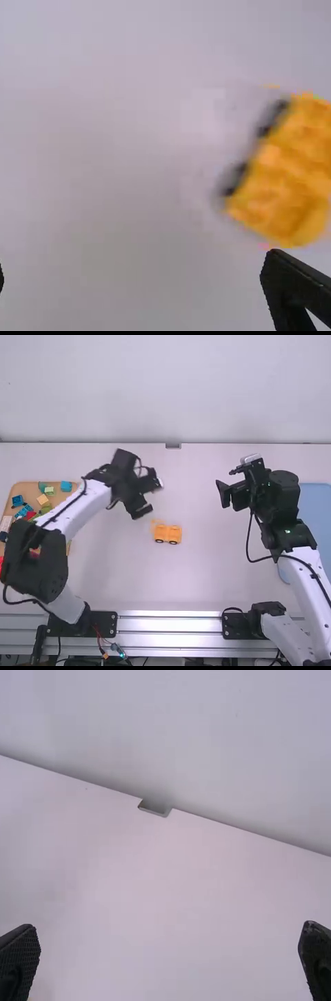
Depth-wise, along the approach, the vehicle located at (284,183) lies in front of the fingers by 0.080 m.
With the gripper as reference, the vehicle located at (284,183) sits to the right.
